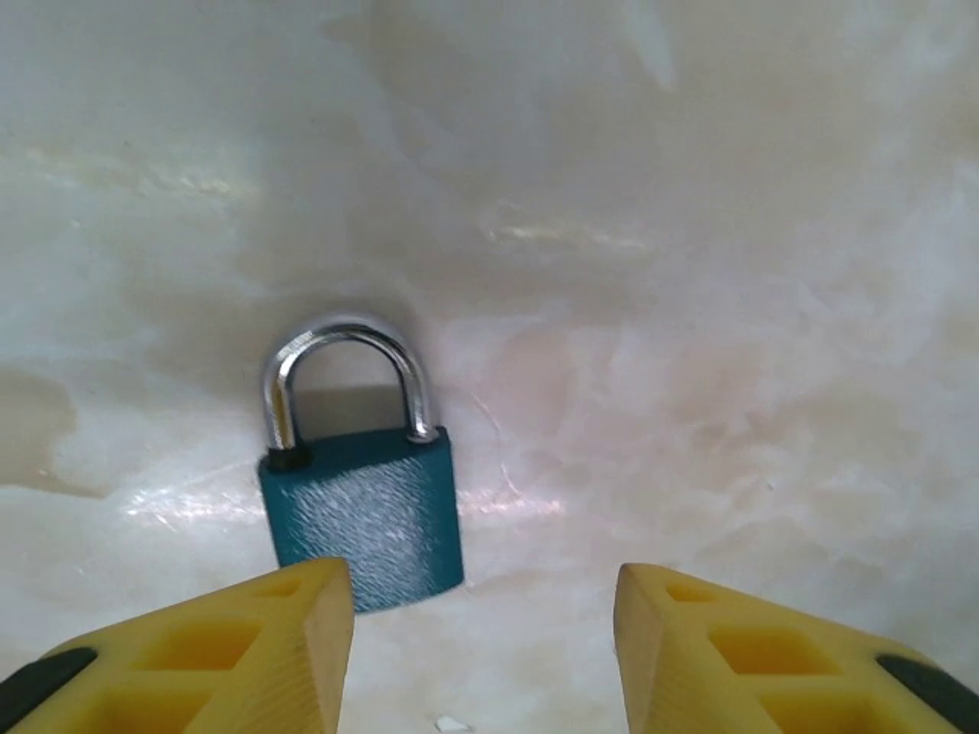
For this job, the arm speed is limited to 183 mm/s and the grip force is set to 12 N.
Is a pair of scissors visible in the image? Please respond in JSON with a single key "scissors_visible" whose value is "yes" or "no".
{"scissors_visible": "no"}
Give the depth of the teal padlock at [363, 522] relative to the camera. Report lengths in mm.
Depth: 116 mm.
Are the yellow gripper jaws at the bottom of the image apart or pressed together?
The yellow gripper jaws are apart.
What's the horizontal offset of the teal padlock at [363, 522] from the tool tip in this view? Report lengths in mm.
Looks like 23 mm to the left.
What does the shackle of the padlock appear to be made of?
The shackle appears to be made of shiny, silver-coloured metal.
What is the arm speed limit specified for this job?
183 mm/s
